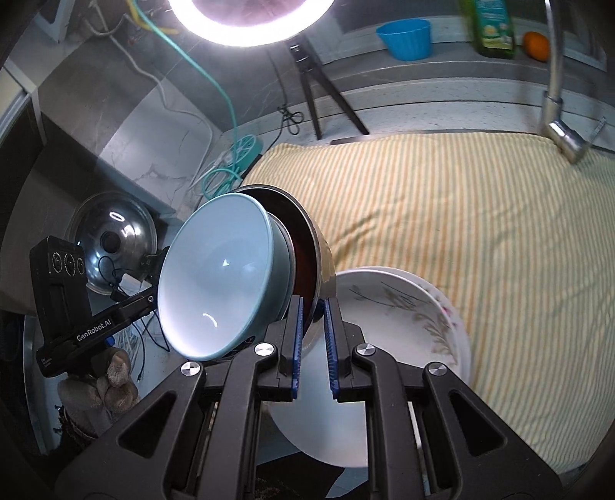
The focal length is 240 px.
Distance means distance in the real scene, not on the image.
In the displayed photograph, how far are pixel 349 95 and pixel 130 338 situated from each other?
31.85 inches

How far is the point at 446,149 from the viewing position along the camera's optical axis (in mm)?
259

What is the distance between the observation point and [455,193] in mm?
228

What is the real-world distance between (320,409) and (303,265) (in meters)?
0.144

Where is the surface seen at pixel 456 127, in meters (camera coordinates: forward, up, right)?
(0.300, 0.193, 0.247)

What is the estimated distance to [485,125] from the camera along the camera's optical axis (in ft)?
0.891

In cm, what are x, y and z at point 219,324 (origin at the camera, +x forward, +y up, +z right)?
(13.0, -4.8, -5.3)

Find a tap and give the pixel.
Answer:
[557,100]

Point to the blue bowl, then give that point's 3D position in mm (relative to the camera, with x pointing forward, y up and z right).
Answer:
[219,277], at (150, -22, -59)

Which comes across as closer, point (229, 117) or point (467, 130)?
point (467, 130)

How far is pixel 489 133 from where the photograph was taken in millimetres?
233

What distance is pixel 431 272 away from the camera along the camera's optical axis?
0.692 feet

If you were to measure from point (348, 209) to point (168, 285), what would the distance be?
22.3 centimetres

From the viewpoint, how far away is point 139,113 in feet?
1.365

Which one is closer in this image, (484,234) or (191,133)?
(484,234)

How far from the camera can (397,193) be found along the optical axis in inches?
10.62

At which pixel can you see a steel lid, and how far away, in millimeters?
[112,239], 475 millimeters

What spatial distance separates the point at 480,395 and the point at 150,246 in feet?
2.559

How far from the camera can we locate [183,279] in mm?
152

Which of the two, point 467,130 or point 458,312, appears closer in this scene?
point 458,312
